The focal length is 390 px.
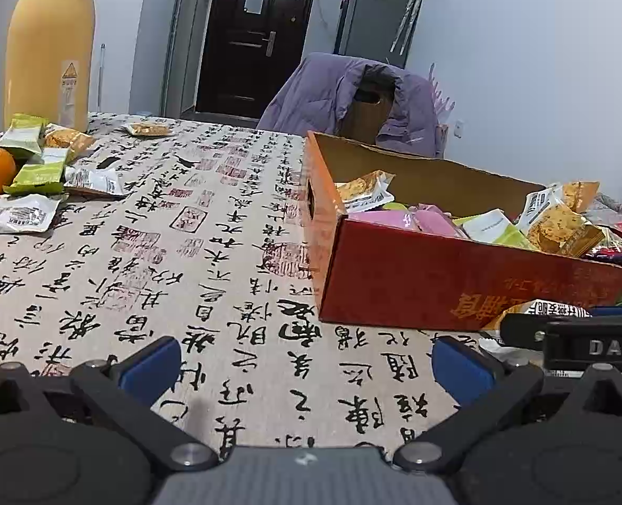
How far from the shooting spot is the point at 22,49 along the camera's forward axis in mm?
368

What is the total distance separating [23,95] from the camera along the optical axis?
39.8cm

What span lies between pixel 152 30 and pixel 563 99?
2.754 metres

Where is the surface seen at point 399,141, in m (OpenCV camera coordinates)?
(0.291, -0.363, 1.232)

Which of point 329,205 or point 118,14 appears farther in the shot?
point 118,14

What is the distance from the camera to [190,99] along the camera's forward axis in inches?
168.73

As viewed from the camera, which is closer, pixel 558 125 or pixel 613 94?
pixel 613 94

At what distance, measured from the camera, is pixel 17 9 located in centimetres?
34.4

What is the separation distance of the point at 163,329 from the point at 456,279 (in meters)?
0.174

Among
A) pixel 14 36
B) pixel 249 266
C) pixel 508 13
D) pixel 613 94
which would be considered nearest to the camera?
pixel 249 266

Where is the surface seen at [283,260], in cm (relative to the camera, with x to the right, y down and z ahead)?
(-2.0, 0.6, 29.7)

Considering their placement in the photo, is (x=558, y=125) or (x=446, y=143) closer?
(x=558, y=125)

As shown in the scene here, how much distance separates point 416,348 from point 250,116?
15.576ft

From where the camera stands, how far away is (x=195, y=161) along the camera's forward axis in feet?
1.531

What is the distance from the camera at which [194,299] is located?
234mm

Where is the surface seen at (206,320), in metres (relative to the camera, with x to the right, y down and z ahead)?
(-0.060, 0.040, 0.220)

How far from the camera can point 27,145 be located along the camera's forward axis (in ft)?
1.018

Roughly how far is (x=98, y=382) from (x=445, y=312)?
0.704 feet

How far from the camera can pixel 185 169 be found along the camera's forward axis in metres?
0.434

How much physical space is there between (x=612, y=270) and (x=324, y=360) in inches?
9.32

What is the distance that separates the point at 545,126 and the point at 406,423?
1436mm

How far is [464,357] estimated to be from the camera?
0.115 meters

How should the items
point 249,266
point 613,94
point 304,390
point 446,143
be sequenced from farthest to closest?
point 446,143 > point 613,94 > point 249,266 > point 304,390
